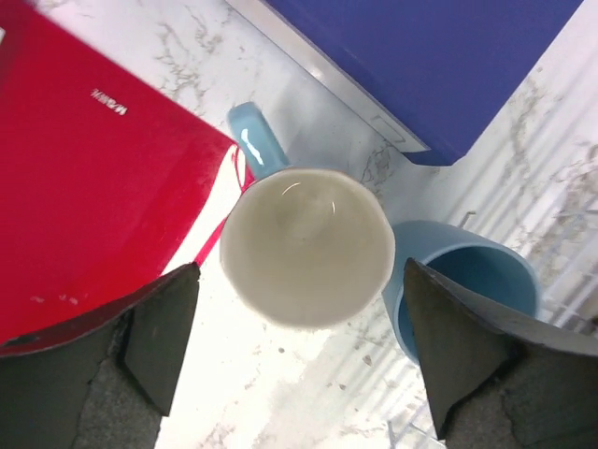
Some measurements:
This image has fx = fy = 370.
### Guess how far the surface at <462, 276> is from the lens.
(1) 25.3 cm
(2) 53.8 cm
(1)

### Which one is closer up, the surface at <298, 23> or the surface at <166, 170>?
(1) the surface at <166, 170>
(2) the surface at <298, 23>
(2)

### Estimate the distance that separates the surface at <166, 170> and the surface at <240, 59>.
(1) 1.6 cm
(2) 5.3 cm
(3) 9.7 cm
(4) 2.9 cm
(3)

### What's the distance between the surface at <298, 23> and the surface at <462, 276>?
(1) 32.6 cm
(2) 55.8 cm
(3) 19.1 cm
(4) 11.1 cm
(3)

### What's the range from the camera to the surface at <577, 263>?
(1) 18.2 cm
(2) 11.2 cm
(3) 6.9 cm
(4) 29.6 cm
(4)

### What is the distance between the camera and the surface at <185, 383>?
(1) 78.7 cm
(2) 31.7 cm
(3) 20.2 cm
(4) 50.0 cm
(2)

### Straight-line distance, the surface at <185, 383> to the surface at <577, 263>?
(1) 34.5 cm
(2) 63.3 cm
(1)

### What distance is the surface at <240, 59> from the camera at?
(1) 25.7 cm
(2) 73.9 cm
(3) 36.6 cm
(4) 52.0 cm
(1)

